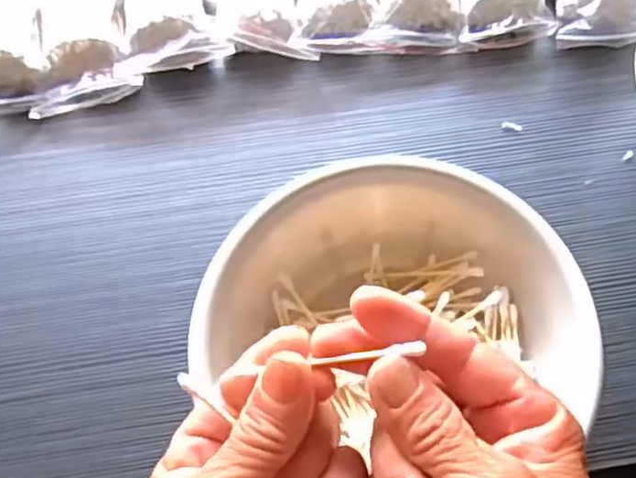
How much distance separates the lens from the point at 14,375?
0.41 metres

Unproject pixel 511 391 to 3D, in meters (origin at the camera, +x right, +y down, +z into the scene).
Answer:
(0.067, 0.053, 0.234)

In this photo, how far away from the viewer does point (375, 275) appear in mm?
393

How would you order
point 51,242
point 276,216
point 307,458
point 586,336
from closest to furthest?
point 307,458
point 586,336
point 276,216
point 51,242

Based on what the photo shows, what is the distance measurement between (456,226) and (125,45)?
0.25 meters

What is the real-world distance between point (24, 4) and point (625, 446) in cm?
47.1

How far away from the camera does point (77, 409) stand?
0.41 metres

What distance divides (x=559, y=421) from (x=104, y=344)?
0.29 meters

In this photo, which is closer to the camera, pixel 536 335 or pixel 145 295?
pixel 536 335

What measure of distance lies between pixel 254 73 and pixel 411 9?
0.386ft

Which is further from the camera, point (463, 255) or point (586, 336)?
point (463, 255)

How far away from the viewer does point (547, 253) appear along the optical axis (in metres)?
0.34

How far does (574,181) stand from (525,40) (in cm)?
10.6

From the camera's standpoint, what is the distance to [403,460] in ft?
0.75

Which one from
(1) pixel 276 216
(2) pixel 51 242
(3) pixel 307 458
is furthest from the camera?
(2) pixel 51 242

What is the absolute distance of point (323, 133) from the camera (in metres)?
0.48

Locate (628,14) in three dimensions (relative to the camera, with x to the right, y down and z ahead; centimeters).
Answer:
(20.9, -15.2, 44.6)

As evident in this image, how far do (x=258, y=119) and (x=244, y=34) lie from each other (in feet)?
0.21

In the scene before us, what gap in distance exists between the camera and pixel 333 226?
0.39m

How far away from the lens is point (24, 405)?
405 mm

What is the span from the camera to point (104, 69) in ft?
1.47

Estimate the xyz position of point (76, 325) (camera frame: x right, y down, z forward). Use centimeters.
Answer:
(-14.8, 5.3, 42.9)
